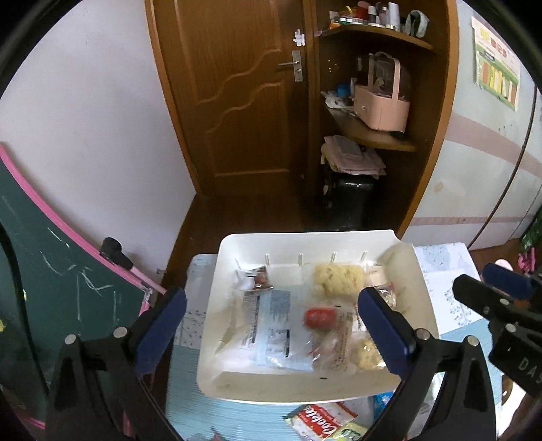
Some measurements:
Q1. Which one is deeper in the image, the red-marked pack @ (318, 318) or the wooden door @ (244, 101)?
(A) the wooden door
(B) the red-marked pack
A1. A

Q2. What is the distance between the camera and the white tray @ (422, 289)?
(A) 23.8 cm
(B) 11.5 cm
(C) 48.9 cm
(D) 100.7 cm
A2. A

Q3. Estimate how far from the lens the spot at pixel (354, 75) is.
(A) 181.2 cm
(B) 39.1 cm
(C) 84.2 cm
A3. C

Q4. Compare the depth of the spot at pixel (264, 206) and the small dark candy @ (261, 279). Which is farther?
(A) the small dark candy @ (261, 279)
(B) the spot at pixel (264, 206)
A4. B

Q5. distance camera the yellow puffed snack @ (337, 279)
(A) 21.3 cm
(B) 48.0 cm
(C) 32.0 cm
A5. C

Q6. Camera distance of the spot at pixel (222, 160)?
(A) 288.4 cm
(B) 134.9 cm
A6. B

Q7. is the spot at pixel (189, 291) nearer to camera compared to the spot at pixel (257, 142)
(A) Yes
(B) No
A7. A

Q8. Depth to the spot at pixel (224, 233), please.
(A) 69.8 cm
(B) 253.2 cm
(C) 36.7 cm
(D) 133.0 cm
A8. D

